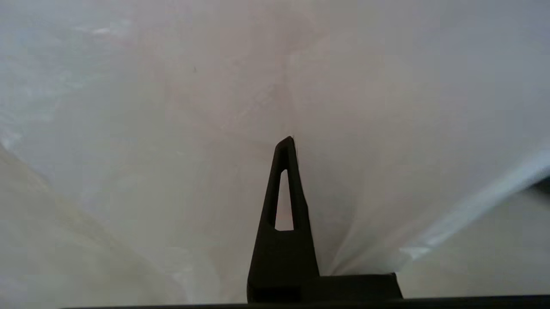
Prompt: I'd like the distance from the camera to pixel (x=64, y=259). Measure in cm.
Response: It's roughly 32.9 cm from the lens.

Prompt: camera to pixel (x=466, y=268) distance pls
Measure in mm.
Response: 443 mm from the camera.

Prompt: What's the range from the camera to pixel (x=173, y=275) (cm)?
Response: Maybe 36.0 cm.

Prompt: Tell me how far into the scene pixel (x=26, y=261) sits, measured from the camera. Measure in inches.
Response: Roughly 12.6 in.

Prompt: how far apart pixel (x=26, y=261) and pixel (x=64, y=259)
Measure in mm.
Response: approx 38 mm

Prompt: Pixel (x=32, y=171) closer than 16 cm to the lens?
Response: No

